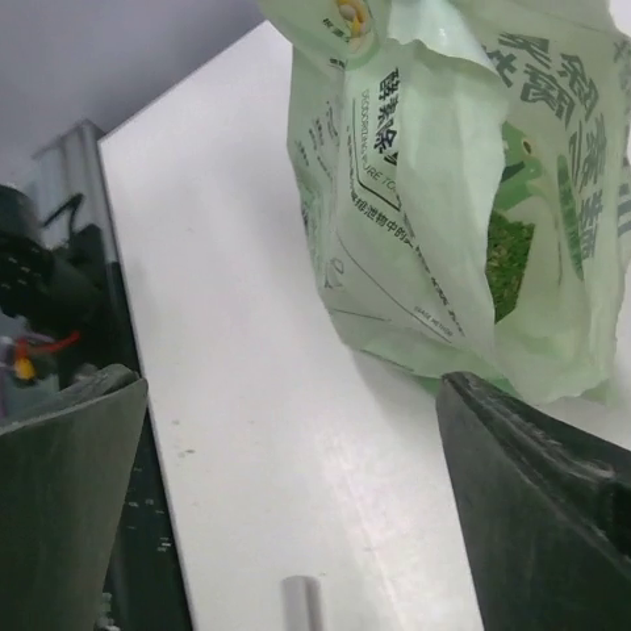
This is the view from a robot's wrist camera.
The bag near (463, 99) lies at roughly 19.0 centimeters from the camera.
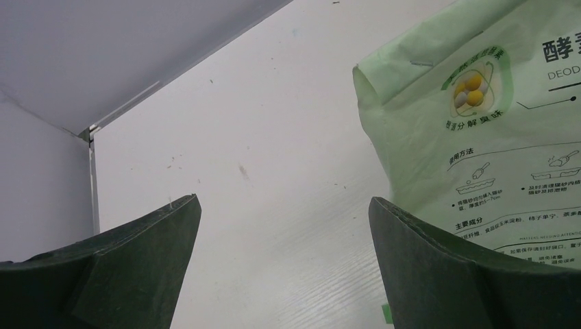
The green bag near (468, 87) lies at roughly 16.3 centimeters from the camera.
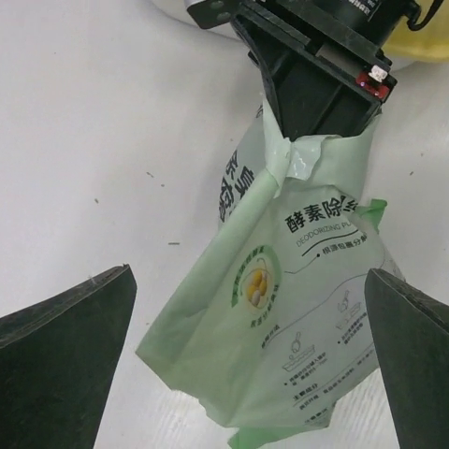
The green bag near (256, 341) lies at roughly 24.5 centimeters from the camera.
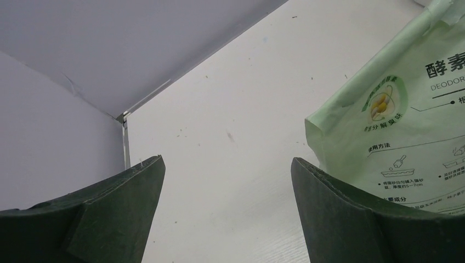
The bag near (385, 131) lies at roughly 19.9 centimeters from the camera.
